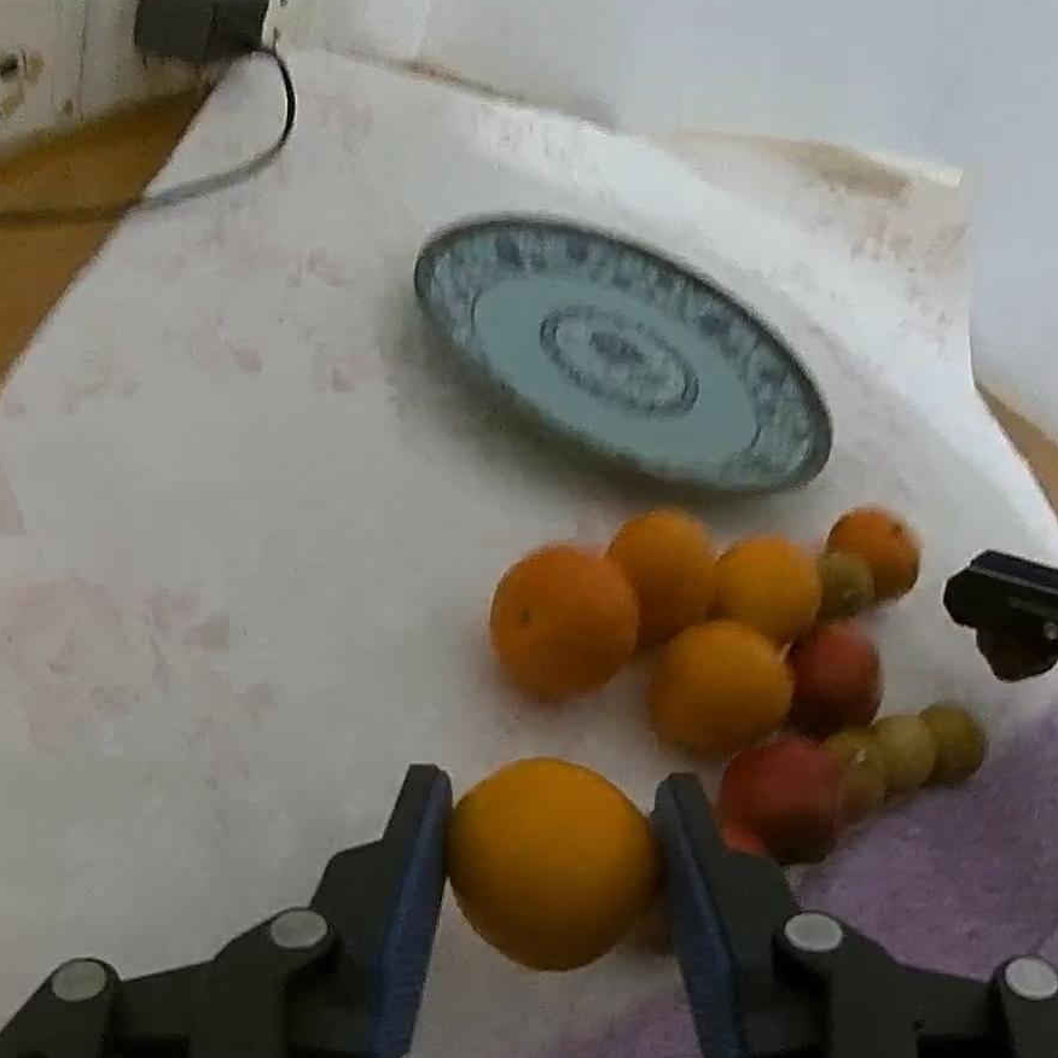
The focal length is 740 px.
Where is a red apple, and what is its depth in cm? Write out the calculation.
Pixel: (835, 667)
Edges: (834, 624), (836, 732)
Size in the image = √((836 − 834)² + (732 − 624)²) = 108 px
Physical size ≈ 3.0 cm
Distance = focal length × physical size ÷ size in the image = 740 × 3.0 ÷ 108 = 20.6 cm
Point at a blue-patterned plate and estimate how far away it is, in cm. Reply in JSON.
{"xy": [614, 344], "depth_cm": 28.7}
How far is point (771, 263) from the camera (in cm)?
44.7
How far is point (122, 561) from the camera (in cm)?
15.7
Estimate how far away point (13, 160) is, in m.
0.244
